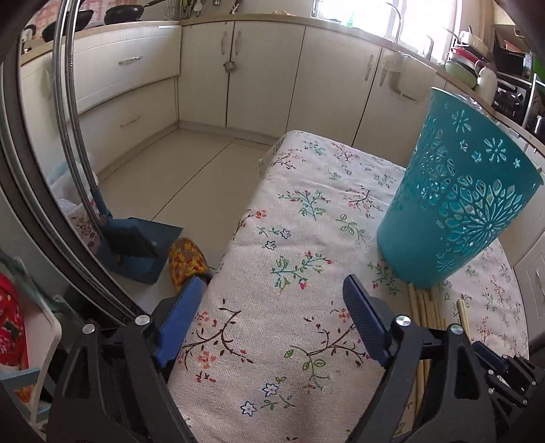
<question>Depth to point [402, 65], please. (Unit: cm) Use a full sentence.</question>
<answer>The camera is separated from point [402, 65] by 56.0 cm.</answer>
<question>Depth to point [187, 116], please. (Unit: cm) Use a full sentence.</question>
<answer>The camera is separated from point [187, 116] by 116.8 cm.</answer>
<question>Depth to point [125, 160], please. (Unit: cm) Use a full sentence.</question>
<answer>The camera is separated from point [125, 160] by 91.5 cm.</answer>
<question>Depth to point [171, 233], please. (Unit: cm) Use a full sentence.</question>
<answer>The camera is separated from point [171, 233] by 66.6 cm.</answer>
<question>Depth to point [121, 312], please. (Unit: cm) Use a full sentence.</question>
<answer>The camera is separated from point [121, 312] by 34.5 cm.</answer>
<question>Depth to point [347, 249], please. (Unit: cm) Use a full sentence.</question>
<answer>The camera is separated from point [347, 249] by 18.2 cm.</answer>
